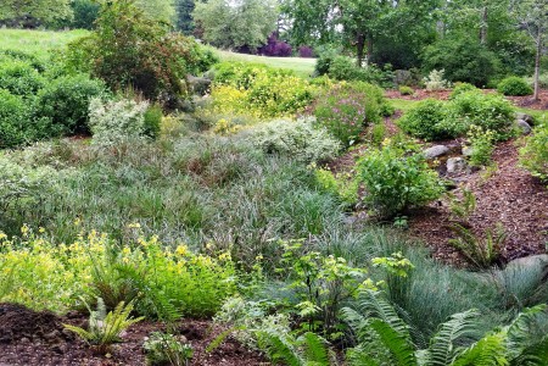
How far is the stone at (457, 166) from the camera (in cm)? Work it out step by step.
Edges: (445, 165), (466, 165)
Real size ≈ 36.0 cm
Apparent size = 466 − 445 = 21 px
Focal length ≈ 540 px
Distance = focal length × real size / apparent size = 540 × 36.0 / 21 = 925.7 cm
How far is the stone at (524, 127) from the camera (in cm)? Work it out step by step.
Edges: (516, 119), (529, 133)
Real size ≈ 36.4 cm
Apparent size = √((529 − 516)² + (133 − 119)²) = 19 px
Distance = focal length × real size / apparent size = 540 × 36.4 / 19 = 1034.5 cm
